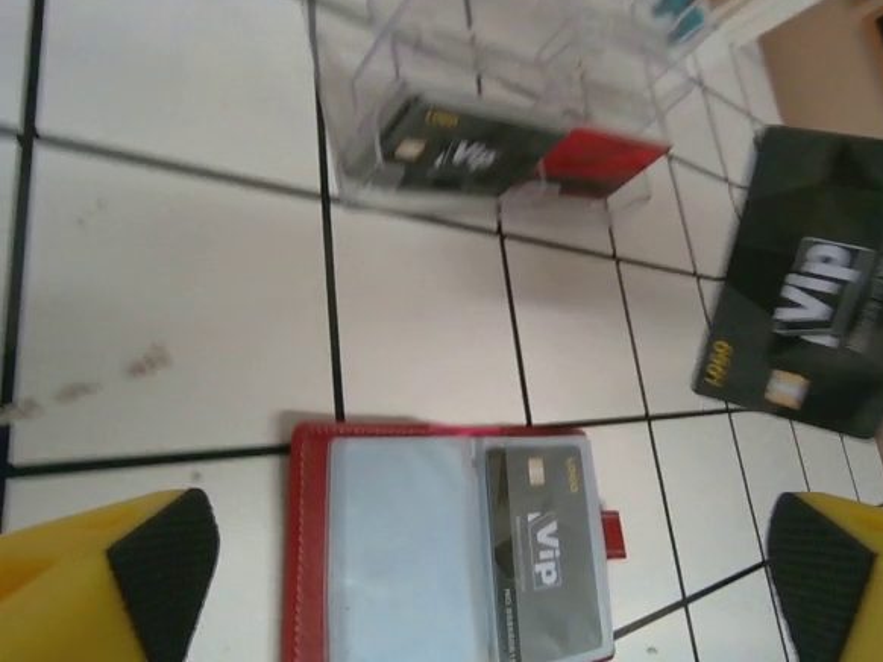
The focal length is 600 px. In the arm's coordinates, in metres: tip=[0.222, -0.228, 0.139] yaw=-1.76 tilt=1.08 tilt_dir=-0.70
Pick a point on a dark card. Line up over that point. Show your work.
Dark card: pixel (835, 321)
Spot straight below the gripper: (203, 541)
Gap right in the picture ≈ 0.107 m
Gap up in the picture ≈ 0.054 m
Picture right, in the arm's axes = (cos(yaw), sin(yaw)) = (cos(-1.76), sin(-1.76)) = (-0.188, -0.982)
Picture up, in the arm's axes = (-sin(yaw), cos(yaw)) = (0.982, -0.188)
Move = gap right × picture right + gap up × picture up = 0.107 × (-0.188, -0.982) + 0.054 × (0.982, -0.188) = (0.033, -0.115) m
New position = tip + move = (0.222, -0.228) + (0.033, -0.115) = (0.255, -0.343) m
Length of the move = √(0.033² + (-0.115)²) = 0.120 m
Lined up before moving (within 0.02 m)? 0.120 ≥ 0.02, so no
